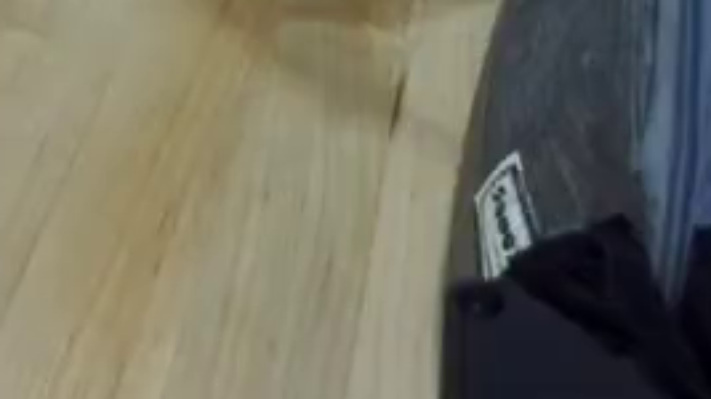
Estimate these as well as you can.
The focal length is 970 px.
(1) Report the depth value at point (280,59). (in inches)
Solution: 12.9 in
(2) Measure the straight-line distance from point (307,254) to point (214,158). (in inches)
Solution: 1.8 in
(3) At what distance from the camera does point (347,238) appear? (in inches)
Solution: 11.2 in
(4) So how far away from us is point (214,158) in this picture? (in inches)
Solution: 11.7 in
(5) Tell me how far it is between point (347,238) and point (408,365). (in inches)
Solution: 1.7 in
(6) Is point (443,264) less than 20 in out from the lens? True or false?
Solution: True
